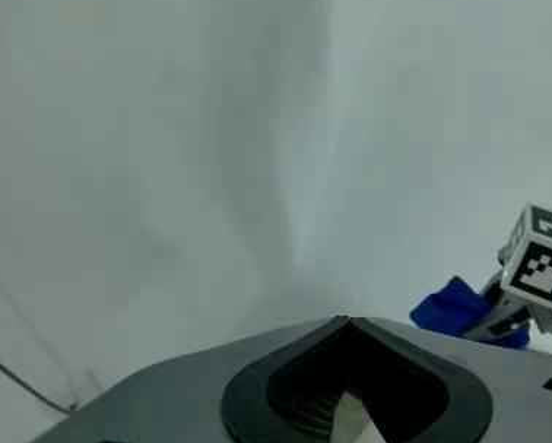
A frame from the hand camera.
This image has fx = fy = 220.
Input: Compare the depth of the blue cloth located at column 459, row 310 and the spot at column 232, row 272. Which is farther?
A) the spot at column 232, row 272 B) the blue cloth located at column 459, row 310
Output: A
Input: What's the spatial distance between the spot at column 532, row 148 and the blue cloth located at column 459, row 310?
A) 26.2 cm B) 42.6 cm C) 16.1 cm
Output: B
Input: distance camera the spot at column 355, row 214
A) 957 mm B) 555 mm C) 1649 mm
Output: B
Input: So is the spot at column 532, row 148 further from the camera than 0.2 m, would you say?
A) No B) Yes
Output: B
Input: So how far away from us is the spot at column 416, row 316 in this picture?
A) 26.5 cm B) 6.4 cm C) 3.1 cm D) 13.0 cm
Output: A
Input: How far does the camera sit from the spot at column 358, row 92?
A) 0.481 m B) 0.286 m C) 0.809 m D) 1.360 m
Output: A
